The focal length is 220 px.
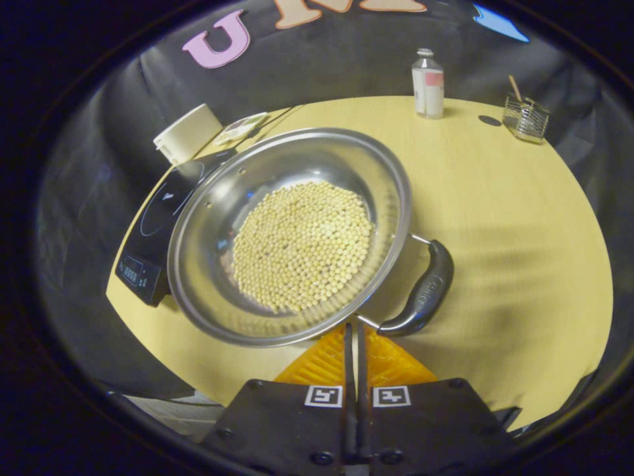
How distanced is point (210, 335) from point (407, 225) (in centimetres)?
19.0

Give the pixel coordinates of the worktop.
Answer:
[512, 218]

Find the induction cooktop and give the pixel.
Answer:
(158, 221)

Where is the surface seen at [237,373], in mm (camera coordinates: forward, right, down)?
(187, -103, 174)

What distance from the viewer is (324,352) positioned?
0.103 metres

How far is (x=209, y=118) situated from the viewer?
22.00 inches

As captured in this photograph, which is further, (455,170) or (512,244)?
(455,170)

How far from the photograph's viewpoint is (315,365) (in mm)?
90

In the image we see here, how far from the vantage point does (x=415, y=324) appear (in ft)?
0.383

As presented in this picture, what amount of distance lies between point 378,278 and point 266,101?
707mm

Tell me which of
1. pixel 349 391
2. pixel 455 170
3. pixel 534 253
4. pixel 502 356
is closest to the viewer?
pixel 349 391

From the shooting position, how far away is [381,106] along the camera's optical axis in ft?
1.343

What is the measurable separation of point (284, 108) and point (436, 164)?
0.552 metres

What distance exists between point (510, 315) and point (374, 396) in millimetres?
180

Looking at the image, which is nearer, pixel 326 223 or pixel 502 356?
pixel 502 356

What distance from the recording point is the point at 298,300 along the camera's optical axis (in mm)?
209

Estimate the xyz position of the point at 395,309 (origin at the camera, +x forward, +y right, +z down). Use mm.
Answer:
(177, 72, 76)

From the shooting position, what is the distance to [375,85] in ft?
1.382

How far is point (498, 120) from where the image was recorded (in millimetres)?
274
